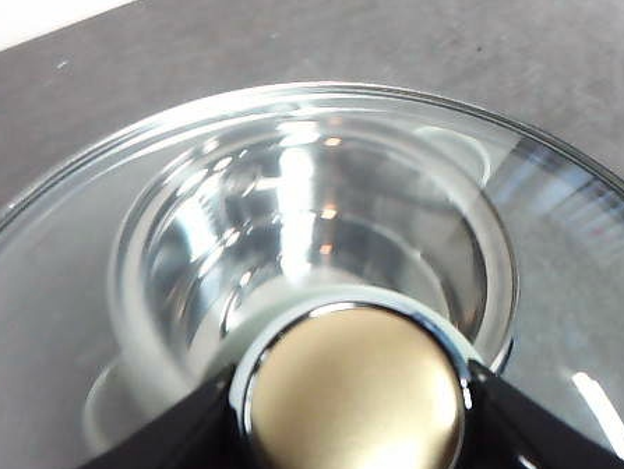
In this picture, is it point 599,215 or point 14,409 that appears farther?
point 14,409

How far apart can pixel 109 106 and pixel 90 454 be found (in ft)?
1.499

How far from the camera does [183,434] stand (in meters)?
0.098

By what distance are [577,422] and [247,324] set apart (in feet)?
1.321

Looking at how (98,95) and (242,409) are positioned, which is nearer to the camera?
(242,409)

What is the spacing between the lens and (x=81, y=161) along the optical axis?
202 millimetres

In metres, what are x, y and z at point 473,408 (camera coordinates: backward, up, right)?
(-0.111, -0.031, 0.029)

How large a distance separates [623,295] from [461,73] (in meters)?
0.292

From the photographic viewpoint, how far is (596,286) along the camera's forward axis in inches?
20.49

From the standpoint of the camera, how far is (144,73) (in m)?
0.661

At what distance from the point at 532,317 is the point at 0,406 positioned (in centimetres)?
39.0

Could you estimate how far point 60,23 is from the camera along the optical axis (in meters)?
0.710

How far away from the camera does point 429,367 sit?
108 millimetres

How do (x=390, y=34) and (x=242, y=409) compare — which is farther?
(x=390, y=34)

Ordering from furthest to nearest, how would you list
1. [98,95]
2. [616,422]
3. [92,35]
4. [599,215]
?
[92,35] → [98,95] → [616,422] → [599,215]

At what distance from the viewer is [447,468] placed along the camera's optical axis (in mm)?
101

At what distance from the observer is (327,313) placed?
0.374 feet

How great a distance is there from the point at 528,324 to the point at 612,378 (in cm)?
7.3

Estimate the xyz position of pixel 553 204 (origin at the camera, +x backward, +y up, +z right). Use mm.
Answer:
(-220, 11, 86)

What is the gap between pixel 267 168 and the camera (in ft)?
0.747

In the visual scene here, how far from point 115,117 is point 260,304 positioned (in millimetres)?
460

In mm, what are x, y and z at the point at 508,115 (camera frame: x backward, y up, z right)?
(-639, 122, 200)

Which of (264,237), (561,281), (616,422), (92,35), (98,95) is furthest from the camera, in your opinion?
(92,35)
